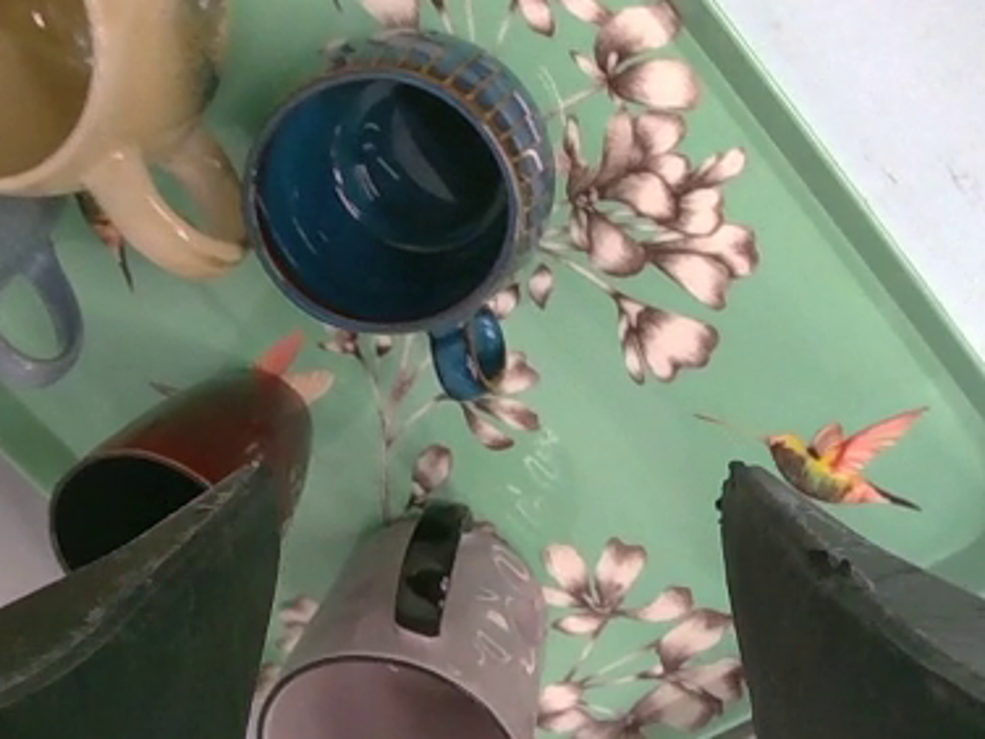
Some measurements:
**If your gaze crosses the photo side to side and lands on the tan mug @ (11,3) earlier than the dark blue mug @ (402,179), which edge is it heading toward, left or right?
(A) right
(B) left**
(A) right

**If this photo were rotated 180 degrees, which side would the tan mug @ (11,3) be on, right or left?
(A) right
(B) left**
(A) right

**If the dark blue mug @ (402,179) slid into the handle @ (17,368), which way would the handle @ (17,368) get knocked from the camera's view, left or right?
(A) left
(B) right**
(A) left

**If this picture were projected onto a translucent screen, which side would the green flowered tray @ (716,276) be on for someone watching from behind it: left or right?
(A) left
(B) right**
(A) left

**With x increasing rightward, is the step dx from the image centre to the handle @ (17,368) positive?
(A) no
(B) yes**
(A) no

**Scanning this photo from bottom to top, which do you reach first, the tan mug @ (11,3) or the dark blue mug @ (402,179)?
(A) the tan mug
(B) the dark blue mug**
(B) the dark blue mug

